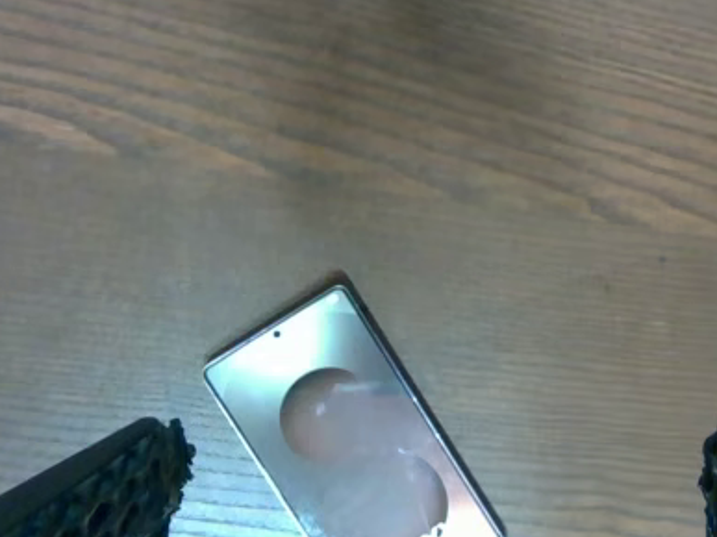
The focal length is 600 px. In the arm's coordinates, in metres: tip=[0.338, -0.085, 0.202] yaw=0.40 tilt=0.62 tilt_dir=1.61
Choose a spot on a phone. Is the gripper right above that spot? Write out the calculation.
Phone: pixel (314, 389)
Where the gripper would land: (343, 359)
Gap right in the picture ~ -0.013 m
Gap up in the picture ~ -0.014 m
Picture right, in the arm's axes = (cos(yaw), sin(yaw)) = (cos(0.40), sin(0.40)) = (0.921, 0.389)
Picture up, in the arm's axes = (-sin(yaw), cos(yaw)) = (-0.389, 0.921)
Move = gap right * picture right + gap up * picture up = -0.013 * (0.921, 0.389) + (-0.014) * (-0.389, 0.921) = (-0.007, -0.018) m
Target = tip + move = (0.338, -0.085) + (-0.007, -0.018) = (0.331, -0.103) m
Distance to move = sqrt((-0.007)**2 + (-0.018)**2) = 0.019 m
Lined up (within 0.02 m)? 0.019 < 0.02, so yes
